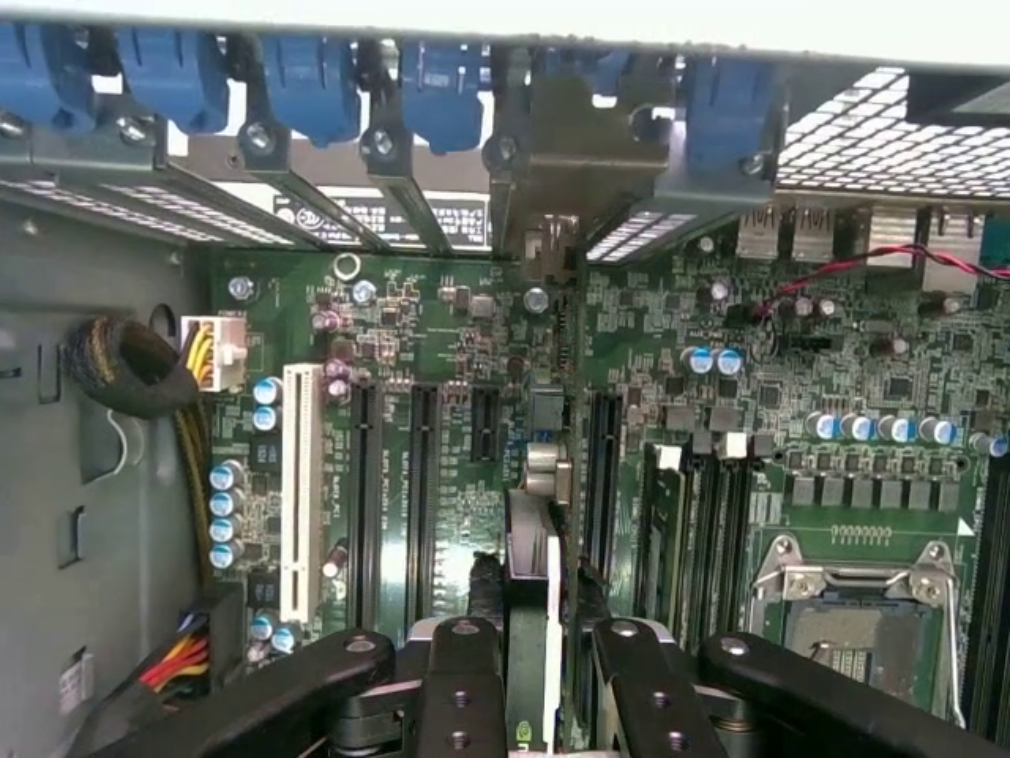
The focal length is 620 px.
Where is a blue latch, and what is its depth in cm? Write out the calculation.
Location: (299, 81)
Edge pixels: (268, 96), (352, 80)
Size in the image = √((352 - 268)² + (96 - 80)²) = 86 px
Physical size ≈ 1.2 cm
Distance from the camera = focal length · physical size / size in the image = 620 · 1.2 / 86 = 8.7 cm
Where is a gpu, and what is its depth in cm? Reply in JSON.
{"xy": [534, 569], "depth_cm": 13.2}
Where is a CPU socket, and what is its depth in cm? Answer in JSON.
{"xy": [852, 591], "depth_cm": 22.1}
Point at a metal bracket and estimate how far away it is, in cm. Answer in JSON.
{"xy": [578, 160], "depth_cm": 10.2}
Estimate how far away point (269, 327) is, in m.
0.212
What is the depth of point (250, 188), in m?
0.123
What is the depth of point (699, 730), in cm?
7.7
